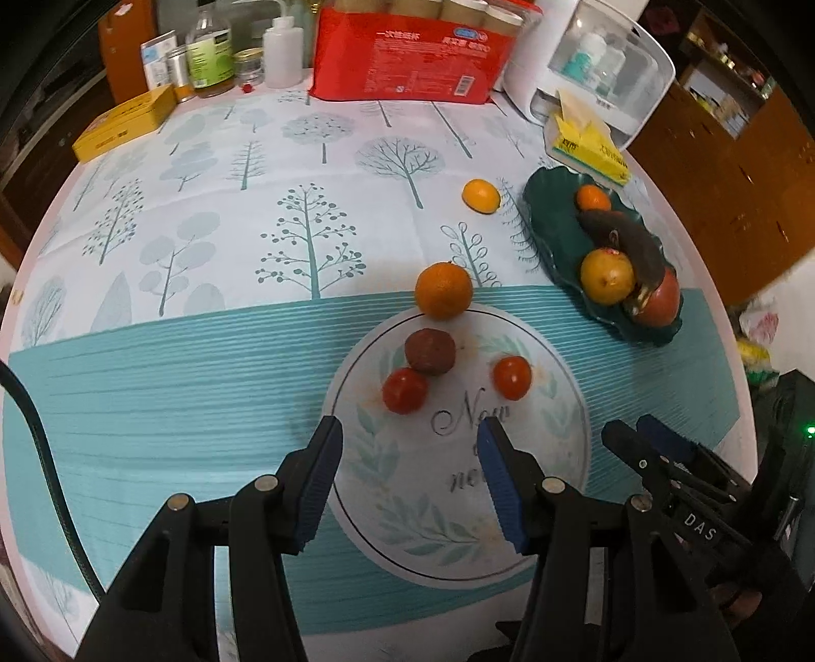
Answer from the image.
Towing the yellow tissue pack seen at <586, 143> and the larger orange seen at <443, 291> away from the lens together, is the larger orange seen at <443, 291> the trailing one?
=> yes
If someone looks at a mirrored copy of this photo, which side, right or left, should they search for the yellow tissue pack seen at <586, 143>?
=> left
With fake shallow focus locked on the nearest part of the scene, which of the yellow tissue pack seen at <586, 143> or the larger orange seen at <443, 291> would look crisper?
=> the larger orange
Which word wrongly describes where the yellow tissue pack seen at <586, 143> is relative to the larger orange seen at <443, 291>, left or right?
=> left
